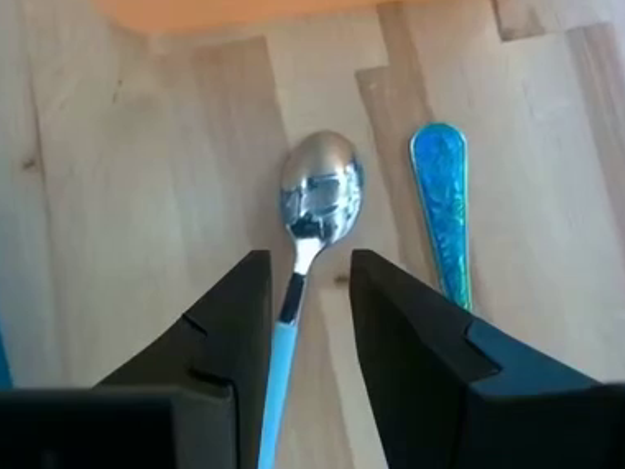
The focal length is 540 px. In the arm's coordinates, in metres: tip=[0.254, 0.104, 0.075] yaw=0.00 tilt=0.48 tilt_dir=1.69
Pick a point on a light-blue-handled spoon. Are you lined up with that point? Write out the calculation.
Light-blue-handled spoon: pixel (324, 180)
Going straight down, the gripper lands at: (317, 267)
Error right in the picture ≈ 0.003 m
Error up in the picture ≈ 0.031 m
Picture right, in the arm's axes = (cos(yaw), sin(yaw)) = (cos(0.00), sin(0.00)) = (1.000, 0.000)
Picture up, in the arm's axes = (-sin(yaw), cos(yaw)) = (0.000, 1.000)
Move = error right × picture right + error up × picture up = 0.003 × (1.000, 0.000) + 0.031 × (0.000, 1.000) = (0.003, 0.031) m
New position = tip + move = (0.254, 0.104) + (0.003, 0.031) = (0.257, 0.135) m
Length of the move = √(0.003² + 0.031²) = 0.031 m
Lined up (within 0.02 m)? 0.031 ≥ 0.02, so no
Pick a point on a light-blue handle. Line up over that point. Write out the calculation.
Light-blue handle: pixel (283, 341)
Going straight down, the gripper lands at: (317, 267)
Error right in the picture ≈ -0.012 m
Error up in the picture ≈ -0.025 m
Picture right, in the arm's axes = (cos(yaw), sin(yaw)) = (cos(0.00), sin(0.00)) = (1.000, 0.000)
Picture up, in the arm's axes = (-sin(yaw), cos(yaw)) = (0.000, 1.000)
Move = error right × picture right + error up × picture up = -0.012 × (1.000, 0.000) + (-0.025) × (0.000, 1.000) = (-0.012, -0.025) m
New position = tip + move = (0.254, 0.104) + (-0.012, -0.025) = (0.242, 0.079) m
Length of the move = √((-0.012)² + (-0.025)²) = 0.028 m
Lined up already (within 0.02 m)? 0.028 ≥ 0.02, so no
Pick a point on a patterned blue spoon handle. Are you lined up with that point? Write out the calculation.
Patterned blue spoon handle: pixel (436, 147)
Going straight down, the gripper lands at: (317, 267)
Error right in the picture ≈ 0.043 m
Error up in the picture ≈ 0.043 m
Picture right, in the arm's axes = (cos(yaw), sin(yaw)) = (cos(0.00), sin(0.00)) = (1.000, 0.000)
Picture up, in the arm's axes = (-sin(yaw), cos(yaw)) = (0.000, 1.000)
Move = error right × picture right + error up × picture up = 0.043 × (1.000, 0.000) + 0.043 × (0.000, 1.000) = (0.043, 0.043) m
New position = tip + move = (0.254, 0.104) + (0.043, 0.043) = (0.297, 0.147) m
Length of the move = √(0.043² + 0.043²) = 0.061 m
Lined up (within 0.02 m)? 0.061 ≥ 0.02, so no
